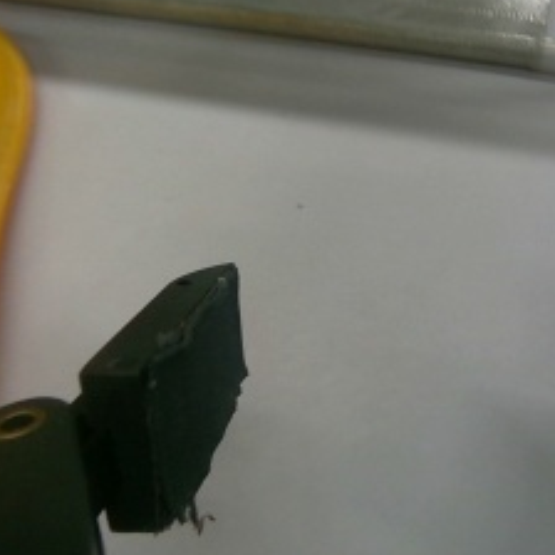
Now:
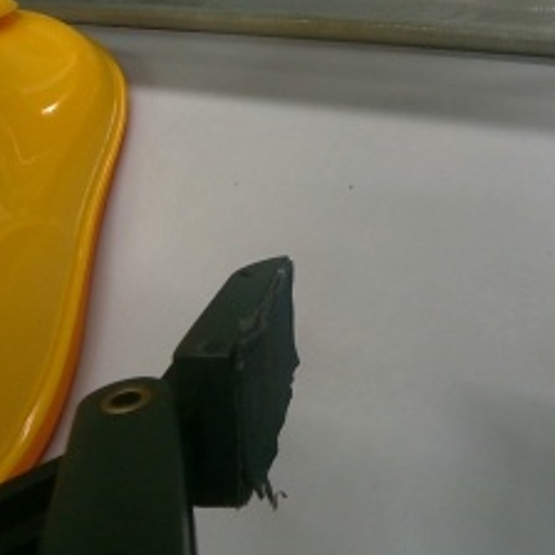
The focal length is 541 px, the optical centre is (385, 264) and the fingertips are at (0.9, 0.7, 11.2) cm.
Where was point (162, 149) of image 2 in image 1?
[76, 153]
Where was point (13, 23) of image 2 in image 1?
out of view
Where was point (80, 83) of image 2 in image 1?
out of view
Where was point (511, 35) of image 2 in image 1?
[468, 42]
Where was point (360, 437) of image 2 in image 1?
[327, 453]
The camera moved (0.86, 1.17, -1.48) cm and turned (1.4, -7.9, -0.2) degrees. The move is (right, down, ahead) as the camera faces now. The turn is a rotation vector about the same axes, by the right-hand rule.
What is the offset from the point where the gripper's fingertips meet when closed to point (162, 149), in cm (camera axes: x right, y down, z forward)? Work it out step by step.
Same point in image 1: (76, 153)
Lens distortion: small
Corrected for the turn = (76, 153) rotated by (-1.4, 7.9, 0.2) degrees = (170, 173)
Parallax in y = 173 - 149 = 24 px
Pixels from centre = 173 - 264 = -91 px
Depth = (focal length × move down - pixels from centre × move ahead) / parallax = (541 × 1.17 - (-91) × (-1.48)) / 24 = (632.97 - 134.68) / 24 = 498.29 / 24 = 20.8 cm
Right of the camera = (x - centre x) × depth / focal length = (162 - 385) × 20.8 / 541 = -8.6 cm
Down from the camera = (y - centre y) × depth / focal length = (149 - 264) × 20.8 / 541 = -4.4 cm
From the fingertips = (right, down, depth) - fingertips = (-8.6, -4.4, 20.8) - (0.9, 0.7, 11.2) = (-9.5, -5.1, 9.6) cm
If I closed now, would that point be between the fingertips? no
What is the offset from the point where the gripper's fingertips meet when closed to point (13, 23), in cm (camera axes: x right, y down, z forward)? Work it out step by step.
Same point in image 1: out of view, so can't triangulate
Estimated depth ≈ 21.1 cm
Right of the camera ≈ -14.7 cm
Down from the camera ≈ -9.5 cm
From the fingertips = (right, down, depth) - fingertips = (-14.7, -9.5, 21.1) - (0.9, 0.7, 11.2) = (-15.6, -10.2, 9.9) cm
If I closed now, would that point be between the fingertips? no
